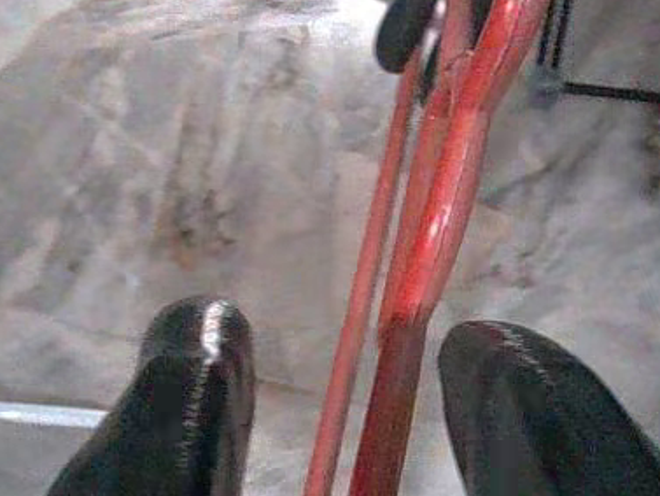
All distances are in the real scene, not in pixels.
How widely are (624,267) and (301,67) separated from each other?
0.720m

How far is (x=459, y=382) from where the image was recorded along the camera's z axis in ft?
0.307

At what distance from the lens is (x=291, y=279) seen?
3.328ft

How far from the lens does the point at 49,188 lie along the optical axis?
120.2cm

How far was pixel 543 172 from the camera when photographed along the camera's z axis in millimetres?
1129

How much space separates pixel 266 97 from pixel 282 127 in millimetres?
101

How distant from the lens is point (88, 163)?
48.80 inches

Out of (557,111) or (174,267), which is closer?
(174,267)

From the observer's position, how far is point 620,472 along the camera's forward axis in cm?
6.3

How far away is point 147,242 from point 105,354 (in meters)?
0.210

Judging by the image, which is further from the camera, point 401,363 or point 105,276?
point 105,276

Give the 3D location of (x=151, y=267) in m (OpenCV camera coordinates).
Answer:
(-0.266, 0.029, 1.051)

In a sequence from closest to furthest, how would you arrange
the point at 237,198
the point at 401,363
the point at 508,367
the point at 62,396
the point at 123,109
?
the point at 508,367, the point at 401,363, the point at 62,396, the point at 237,198, the point at 123,109

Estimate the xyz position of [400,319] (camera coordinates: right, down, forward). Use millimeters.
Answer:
(11, 11, 111)

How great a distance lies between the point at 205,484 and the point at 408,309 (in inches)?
2.22

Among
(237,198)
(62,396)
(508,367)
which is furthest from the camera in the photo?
(237,198)

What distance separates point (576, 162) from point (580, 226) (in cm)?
14.5

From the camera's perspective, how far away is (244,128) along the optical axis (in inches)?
50.09

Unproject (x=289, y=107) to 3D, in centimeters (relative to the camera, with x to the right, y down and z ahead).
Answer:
(-7.3, -25.2, 130.9)

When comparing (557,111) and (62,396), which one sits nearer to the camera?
(62,396)

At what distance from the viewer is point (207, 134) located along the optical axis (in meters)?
1.272

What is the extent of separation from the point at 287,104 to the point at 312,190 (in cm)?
24.6

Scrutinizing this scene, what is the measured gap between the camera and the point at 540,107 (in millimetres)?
1243
